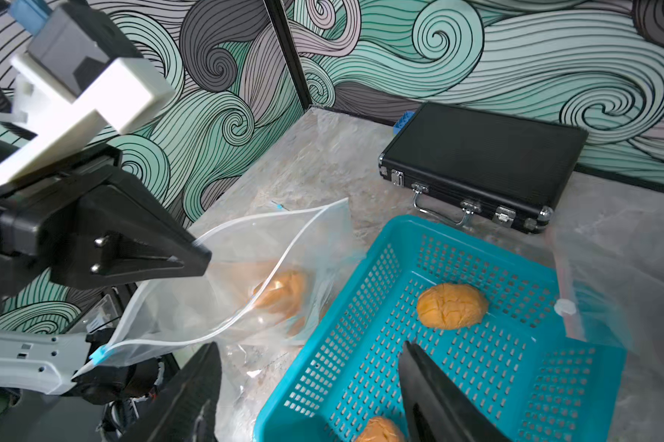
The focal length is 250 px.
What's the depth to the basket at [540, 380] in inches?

12.3

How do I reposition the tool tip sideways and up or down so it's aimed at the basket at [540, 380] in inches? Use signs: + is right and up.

+11.1, -8.8

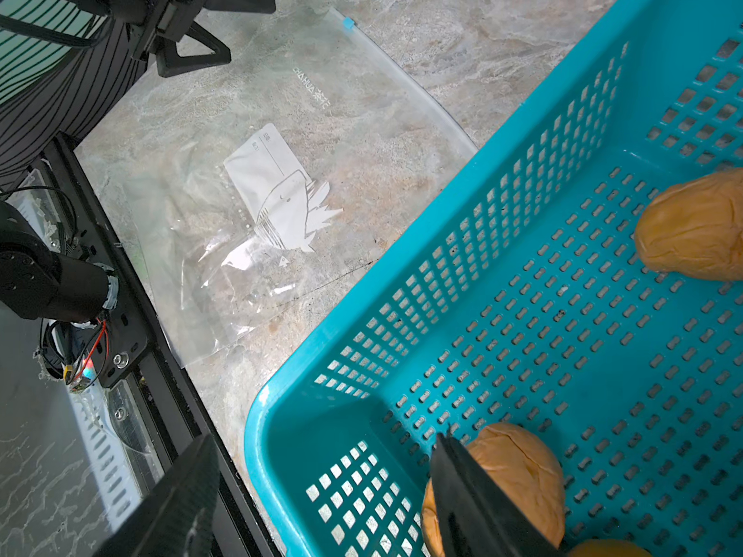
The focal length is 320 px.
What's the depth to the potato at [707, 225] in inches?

7.0

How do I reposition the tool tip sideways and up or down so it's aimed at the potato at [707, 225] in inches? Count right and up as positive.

+8.3, +1.2

